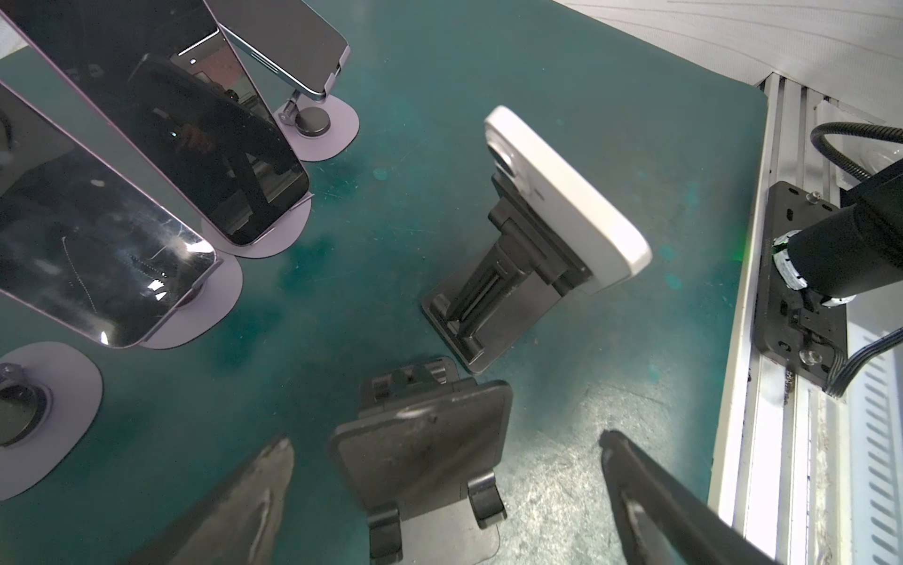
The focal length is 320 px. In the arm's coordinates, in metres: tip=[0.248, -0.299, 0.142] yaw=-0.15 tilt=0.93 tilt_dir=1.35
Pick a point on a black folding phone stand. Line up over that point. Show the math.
Black folding phone stand: at (418, 454)
Going straight down, the gripper lands at: (434, 451)
Offset right in the picture ≈ -0.006 m
Offset up in the picture ≈ -0.001 m
Picture right, in the arm's axes = (cos(yaw), sin(yaw)) = (cos(-0.15), sin(-0.15)) = (0.989, -0.149)
Picture up, in the arm's axes = (-sin(yaw), cos(yaw)) = (0.149, 0.989)
Move = offset right × picture right + offset up × picture up = -0.006 × (0.989, -0.149) + (-0.001) × (0.149, 0.989) = (-0.006, 0.000) m
Target = tip + move = (0.248, -0.299) + (-0.006, 0.000) = (0.242, -0.299) m
Distance to move = √((-0.006)² + 0.000²) = 0.006 m
Lined up before the move (within 0.02 m)? 0.006 < 0.02, so yes
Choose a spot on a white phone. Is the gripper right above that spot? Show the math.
White phone: at (581, 216)
Going straight down, the gripper lands at: (434, 451)
Offset right in the picture ≈ 0.039 m
Offset up in the picture ≈ 0.059 m
Picture right, in the arm's axes = (cos(yaw), sin(yaw)) = (cos(-0.15), sin(-0.15)) = (0.989, -0.149)
Picture up, in the arm's axes = (-sin(yaw), cos(yaw)) = (0.149, 0.989)
Move = offset right × picture right + offset up × picture up = 0.039 × (0.989, -0.149) + 0.059 × (0.149, 0.989) = (0.047, 0.053) m
Target = tip + move = (0.248, -0.299) + (0.047, 0.053) = (0.295, -0.246) m
Distance to move = √(0.047² + 0.053²) = 0.071 m
Lined up (within 0.02 m)? 0.071 ≥ 0.02, so no
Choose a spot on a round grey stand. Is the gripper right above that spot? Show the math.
Round grey stand: at (70, 371)
Going straight down, the gripper lands at: (434, 451)
Offset right in the picture ≈ -0.236 m
Offset up in the picture ≈ 0.043 m
Picture right, in the arm's axes = (cos(yaw), sin(yaw)) = (cos(-0.15), sin(-0.15)) = (0.989, -0.149)
Picture up, in the arm's axes = (-sin(yaw), cos(yaw)) = (0.149, 0.989)
Move = offset right × picture right + offset up × picture up = -0.236 × (0.989, -0.149) + 0.043 × (0.149, 0.989) = (-0.227, 0.078) m
Target = tip + move = (0.248, -0.299) + (-0.227, 0.078) = (0.021, -0.221) m
Distance to move = √((-0.227)² + 0.078²) = 0.240 m
Lined up (within 0.02 m)? 0.240 ≥ 0.02, so no
